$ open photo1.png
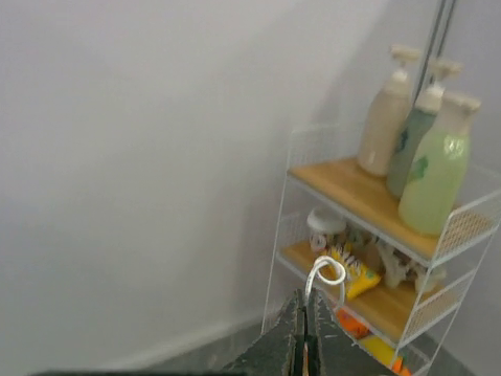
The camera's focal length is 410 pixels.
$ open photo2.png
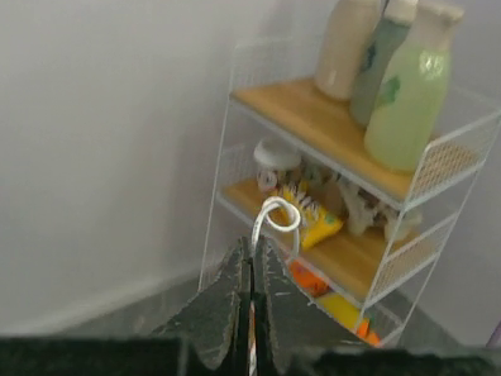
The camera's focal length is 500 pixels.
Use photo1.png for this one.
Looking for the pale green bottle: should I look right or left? right
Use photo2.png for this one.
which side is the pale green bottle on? right
